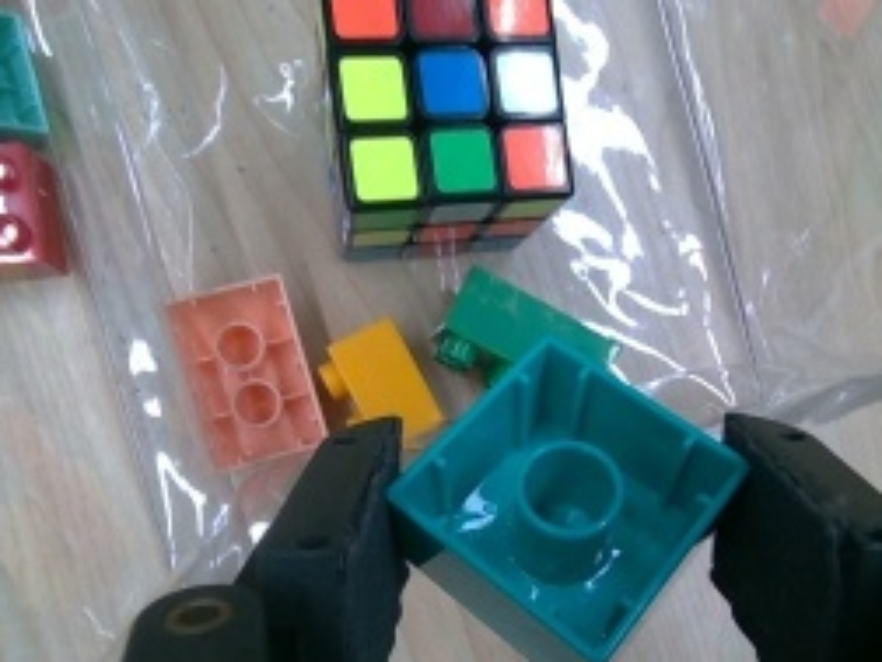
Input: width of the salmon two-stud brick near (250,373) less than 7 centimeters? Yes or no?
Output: Yes.
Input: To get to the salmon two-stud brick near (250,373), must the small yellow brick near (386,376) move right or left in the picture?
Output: left
